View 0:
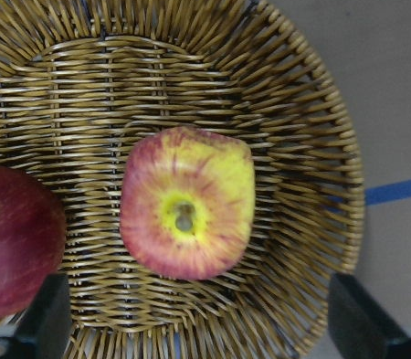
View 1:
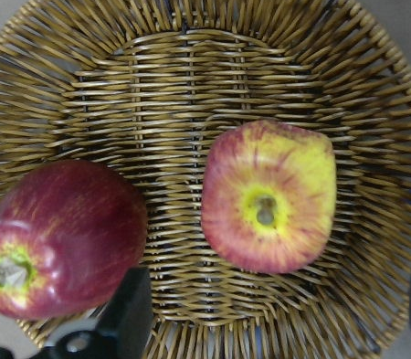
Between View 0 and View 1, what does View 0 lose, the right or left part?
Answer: left
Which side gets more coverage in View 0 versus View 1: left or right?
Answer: right
